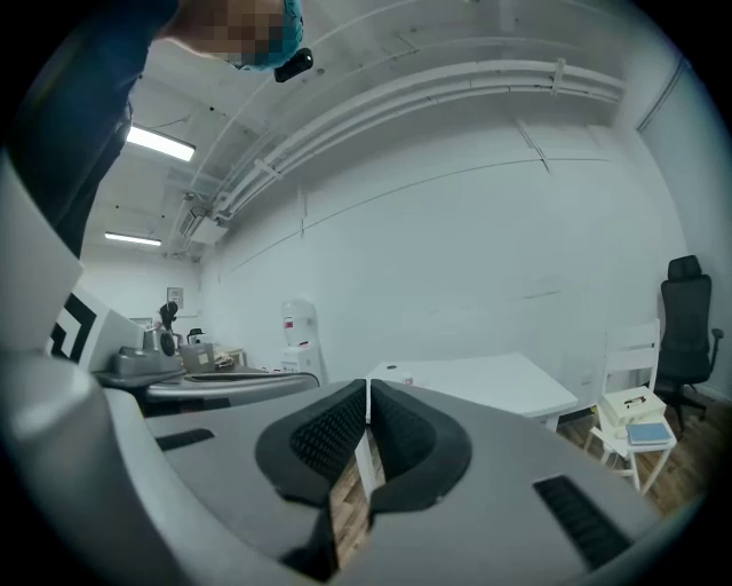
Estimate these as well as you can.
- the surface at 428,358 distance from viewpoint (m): 1.24
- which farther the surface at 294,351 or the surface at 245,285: surface at 245,285
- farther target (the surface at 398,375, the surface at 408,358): surface at 408,358
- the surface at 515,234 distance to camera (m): 0.99
